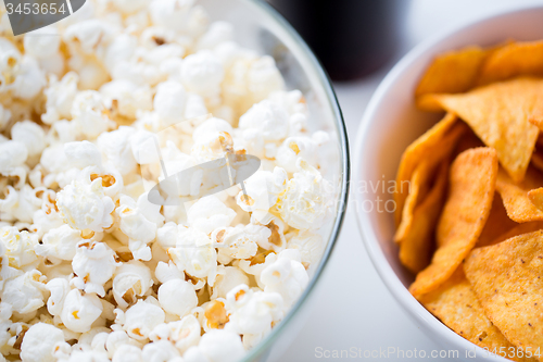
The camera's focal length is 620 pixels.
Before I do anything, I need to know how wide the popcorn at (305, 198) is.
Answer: 0.8 in
